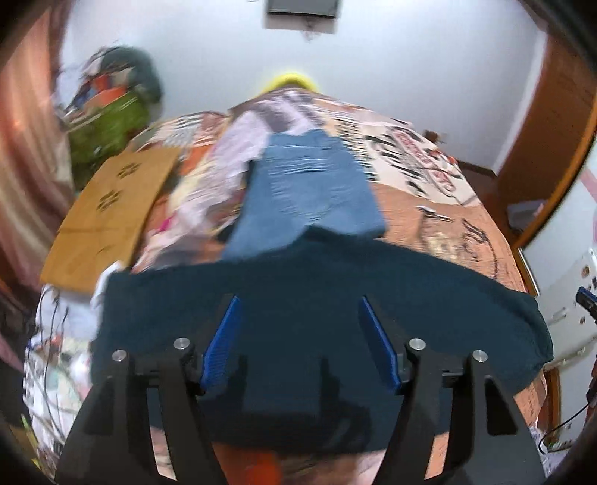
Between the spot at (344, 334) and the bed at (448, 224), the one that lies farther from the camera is the bed at (448, 224).
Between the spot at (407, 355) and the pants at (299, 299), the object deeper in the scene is the pants at (299, 299).
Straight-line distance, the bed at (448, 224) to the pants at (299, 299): 358 mm.
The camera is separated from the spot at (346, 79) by 1182 mm.
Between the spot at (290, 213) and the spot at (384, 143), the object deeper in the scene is the spot at (384, 143).
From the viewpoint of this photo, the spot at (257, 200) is 371 mm away.
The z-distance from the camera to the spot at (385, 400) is 166 mm.
